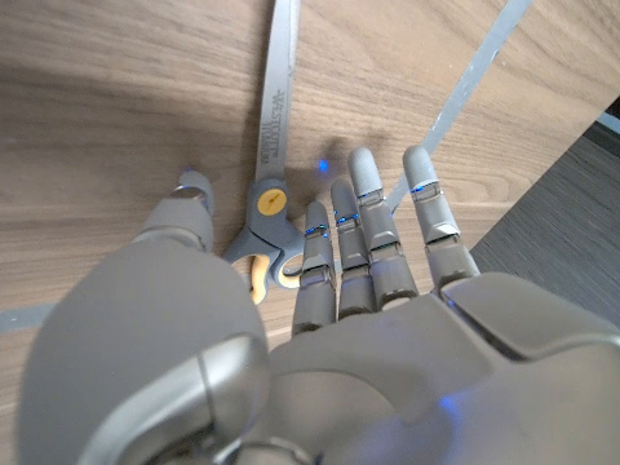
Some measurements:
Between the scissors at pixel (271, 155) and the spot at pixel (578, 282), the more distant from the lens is the spot at pixel (578, 282).
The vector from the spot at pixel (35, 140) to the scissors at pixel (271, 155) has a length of 0.087 metres.
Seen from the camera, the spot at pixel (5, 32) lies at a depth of 0.083 metres.
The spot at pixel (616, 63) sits 0.233 metres from the camera.
